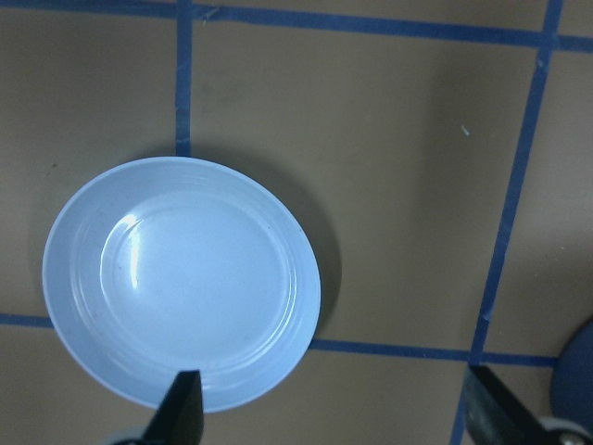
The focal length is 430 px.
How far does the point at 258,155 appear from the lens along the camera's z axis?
1.001 ft

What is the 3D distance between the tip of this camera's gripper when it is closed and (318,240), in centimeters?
16.8

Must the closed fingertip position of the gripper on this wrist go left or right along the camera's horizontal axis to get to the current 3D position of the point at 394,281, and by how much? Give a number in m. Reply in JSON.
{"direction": "right", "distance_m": 0.062}

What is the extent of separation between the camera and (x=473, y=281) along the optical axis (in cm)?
32.9

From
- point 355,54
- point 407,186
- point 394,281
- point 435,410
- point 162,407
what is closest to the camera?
point 162,407

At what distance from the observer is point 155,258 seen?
325mm

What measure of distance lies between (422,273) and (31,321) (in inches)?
12.32

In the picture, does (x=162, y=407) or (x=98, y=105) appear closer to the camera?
(x=162, y=407)

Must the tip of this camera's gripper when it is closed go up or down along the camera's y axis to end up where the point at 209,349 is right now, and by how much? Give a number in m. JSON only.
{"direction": "down", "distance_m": 0.045}

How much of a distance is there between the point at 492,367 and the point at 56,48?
40.2 cm

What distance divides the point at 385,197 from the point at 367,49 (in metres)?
0.101

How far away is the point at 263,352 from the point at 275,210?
0.389 feet

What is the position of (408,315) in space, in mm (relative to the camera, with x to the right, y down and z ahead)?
(86, 73, 338)

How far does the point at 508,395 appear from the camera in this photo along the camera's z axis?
123 millimetres

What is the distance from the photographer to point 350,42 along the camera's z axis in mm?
283

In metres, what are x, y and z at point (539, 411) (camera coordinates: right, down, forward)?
(0.203, 0.159, 0.361)

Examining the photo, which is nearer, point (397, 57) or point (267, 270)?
point (397, 57)

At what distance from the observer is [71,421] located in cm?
37.3

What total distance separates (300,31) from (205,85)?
73 millimetres

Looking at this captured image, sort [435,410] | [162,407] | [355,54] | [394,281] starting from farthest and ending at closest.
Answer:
[435,410] → [394,281] → [355,54] → [162,407]

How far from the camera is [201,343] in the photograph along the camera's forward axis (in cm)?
34.5

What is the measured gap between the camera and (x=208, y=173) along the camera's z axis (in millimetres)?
295

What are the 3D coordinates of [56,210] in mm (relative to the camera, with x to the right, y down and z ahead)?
(-180, -9, 320)

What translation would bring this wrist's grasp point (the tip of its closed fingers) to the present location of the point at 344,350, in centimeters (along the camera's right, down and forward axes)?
(2.5, 4.6, 18.8)

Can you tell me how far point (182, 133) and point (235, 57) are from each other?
0.208 ft

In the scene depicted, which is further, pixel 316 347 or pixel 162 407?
pixel 316 347

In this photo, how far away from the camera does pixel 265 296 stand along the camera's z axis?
1.087 ft
